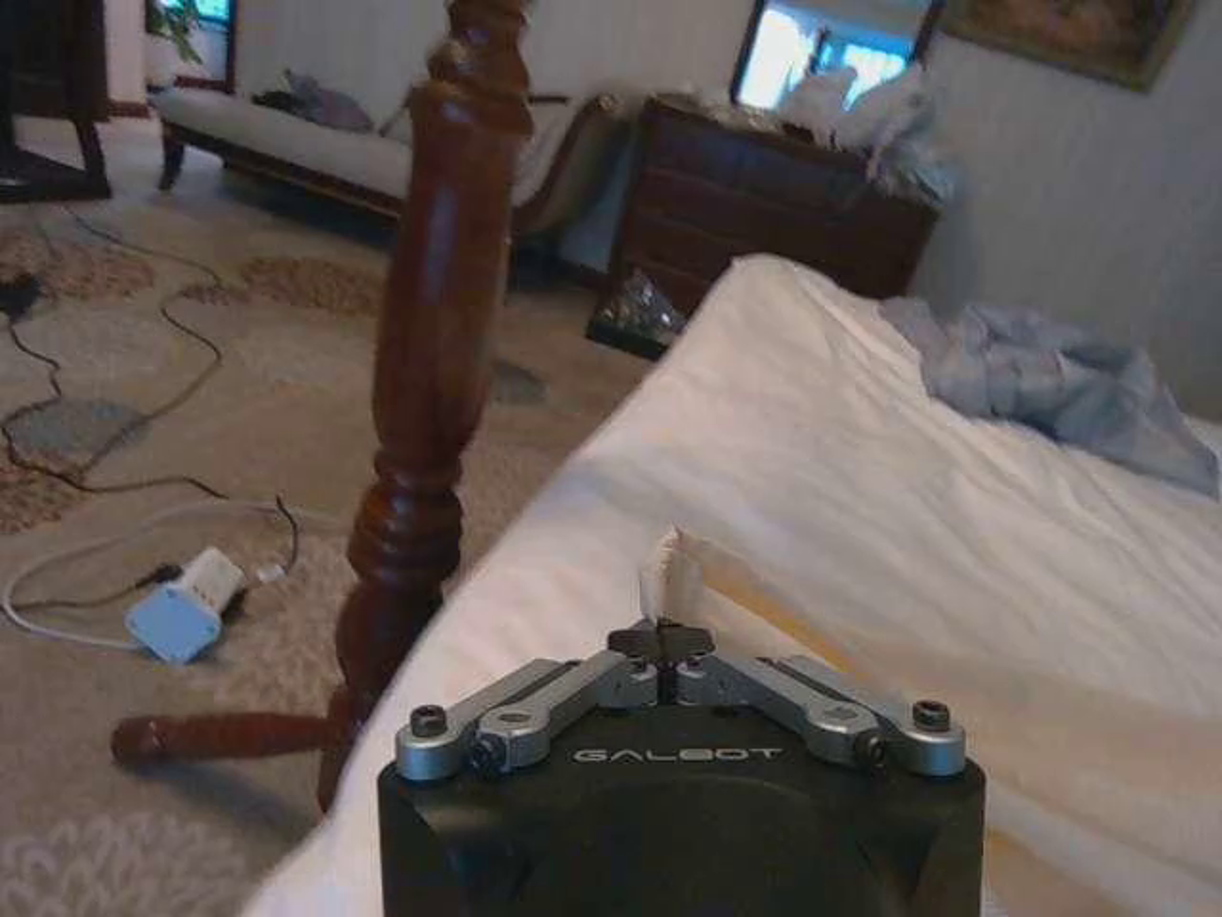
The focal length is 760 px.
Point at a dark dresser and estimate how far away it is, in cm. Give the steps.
Position in the image: (718, 191)
Edge pixels: (629, 194), (921, 255)
Apparent span = sqrt((921 - 629)^2 + (255 - 194)^2) = 298 px
Actual span ≈ 113.6 cm
Depth = focal length * actual span / apparent span = 760 * 113.6 / 298 = 289.7 cm
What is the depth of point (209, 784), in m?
0.91
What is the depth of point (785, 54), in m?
3.08
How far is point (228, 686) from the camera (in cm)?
104.6
